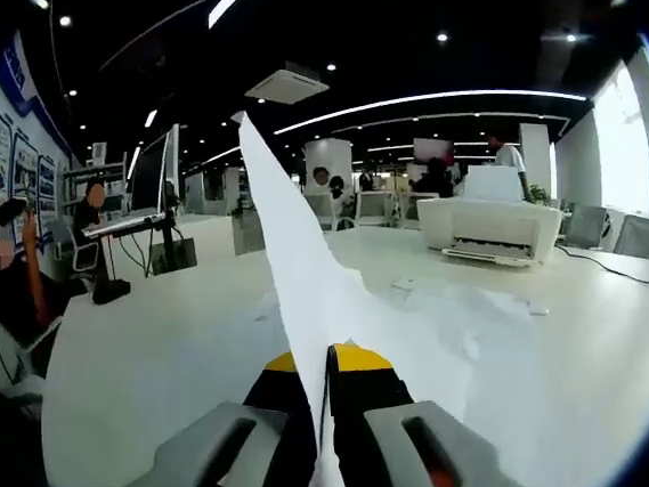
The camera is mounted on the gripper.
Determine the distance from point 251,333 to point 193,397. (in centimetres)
roughly 12.7 centimetres
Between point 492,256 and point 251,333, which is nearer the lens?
That's point 251,333.
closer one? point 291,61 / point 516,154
Point 516,154 is closest.
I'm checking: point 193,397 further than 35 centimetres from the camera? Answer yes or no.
no
